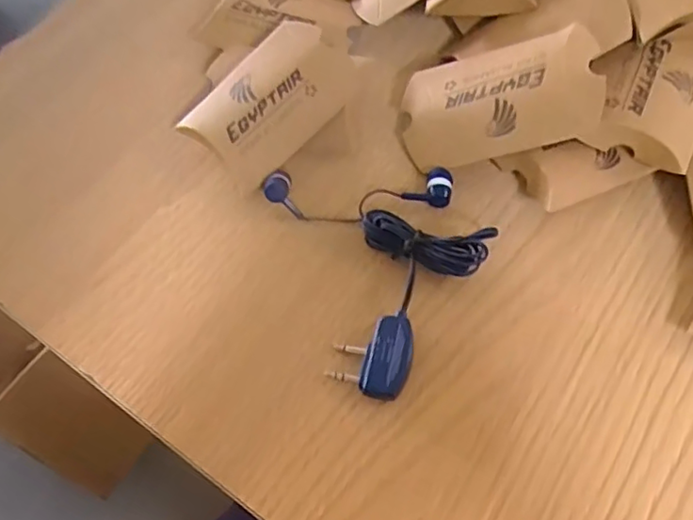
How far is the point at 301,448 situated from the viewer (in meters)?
0.247

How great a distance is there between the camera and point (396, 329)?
10.24 inches

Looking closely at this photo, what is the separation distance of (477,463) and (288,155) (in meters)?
0.166

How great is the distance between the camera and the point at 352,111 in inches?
12.20

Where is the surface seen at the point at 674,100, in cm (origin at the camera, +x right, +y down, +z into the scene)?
(15.1, -7.4, 28.4)

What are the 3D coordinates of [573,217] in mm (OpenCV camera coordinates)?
(107, -20, 290)

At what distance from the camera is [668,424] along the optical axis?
9.63 inches

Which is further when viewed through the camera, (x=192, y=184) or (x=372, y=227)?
(x=192, y=184)

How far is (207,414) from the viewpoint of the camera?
0.839ft

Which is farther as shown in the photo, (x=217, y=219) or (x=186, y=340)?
(x=217, y=219)

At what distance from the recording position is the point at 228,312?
275mm

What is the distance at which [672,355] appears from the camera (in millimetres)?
257

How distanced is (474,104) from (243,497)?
0.669 ft

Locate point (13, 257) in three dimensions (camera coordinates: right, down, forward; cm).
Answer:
(-16.2, -0.1, 29.9)

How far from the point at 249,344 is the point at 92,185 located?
0.399 ft

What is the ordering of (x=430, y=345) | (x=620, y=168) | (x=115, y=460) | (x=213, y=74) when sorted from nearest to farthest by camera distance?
(x=430, y=345) → (x=620, y=168) → (x=213, y=74) → (x=115, y=460)

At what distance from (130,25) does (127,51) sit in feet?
0.063

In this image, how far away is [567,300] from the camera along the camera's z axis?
10.66 inches

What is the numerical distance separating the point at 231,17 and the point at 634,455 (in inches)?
11.53

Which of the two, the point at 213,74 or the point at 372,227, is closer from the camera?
the point at 372,227

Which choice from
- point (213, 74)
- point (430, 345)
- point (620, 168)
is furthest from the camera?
point (213, 74)

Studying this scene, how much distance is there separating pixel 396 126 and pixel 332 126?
0.115ft

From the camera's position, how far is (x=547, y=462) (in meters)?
0.242
